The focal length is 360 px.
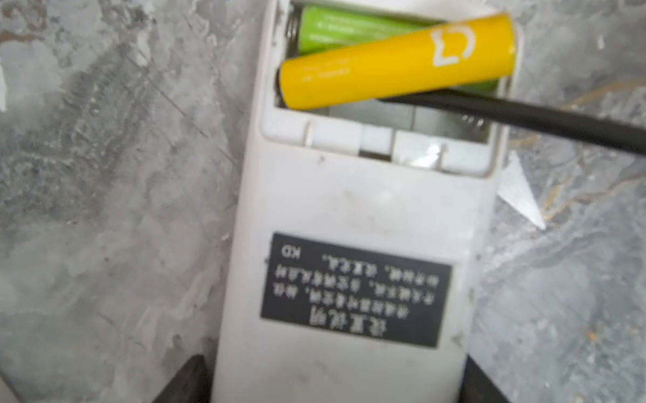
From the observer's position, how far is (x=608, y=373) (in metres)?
0.100

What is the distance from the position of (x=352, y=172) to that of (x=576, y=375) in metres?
0.084

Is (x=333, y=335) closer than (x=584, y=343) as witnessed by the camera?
Yes

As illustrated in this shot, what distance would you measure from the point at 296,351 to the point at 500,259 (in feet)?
0.182

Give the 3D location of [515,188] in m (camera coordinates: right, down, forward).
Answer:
(0.048, -0.003, 0.090)

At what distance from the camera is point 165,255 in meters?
0.096

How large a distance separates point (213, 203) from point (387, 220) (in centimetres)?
4.5

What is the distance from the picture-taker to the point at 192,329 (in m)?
0.100

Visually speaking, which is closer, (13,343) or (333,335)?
(333,335)

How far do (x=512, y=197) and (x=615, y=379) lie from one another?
0.055m

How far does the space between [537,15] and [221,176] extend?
3.33 inches

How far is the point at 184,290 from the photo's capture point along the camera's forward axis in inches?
3.85

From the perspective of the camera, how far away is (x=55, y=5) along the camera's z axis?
8.3cm

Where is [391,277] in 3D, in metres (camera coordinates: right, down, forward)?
(0.014, 0.014, 0.076)

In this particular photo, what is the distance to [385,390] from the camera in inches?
3.14

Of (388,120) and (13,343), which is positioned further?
(13,343)

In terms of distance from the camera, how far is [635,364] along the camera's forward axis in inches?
3.92

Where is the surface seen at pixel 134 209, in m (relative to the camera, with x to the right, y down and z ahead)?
(-0.048, 0.001, 0.093)

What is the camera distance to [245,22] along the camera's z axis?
8.3 cm

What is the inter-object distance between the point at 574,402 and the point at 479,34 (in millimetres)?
97

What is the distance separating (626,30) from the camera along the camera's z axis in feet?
0.268
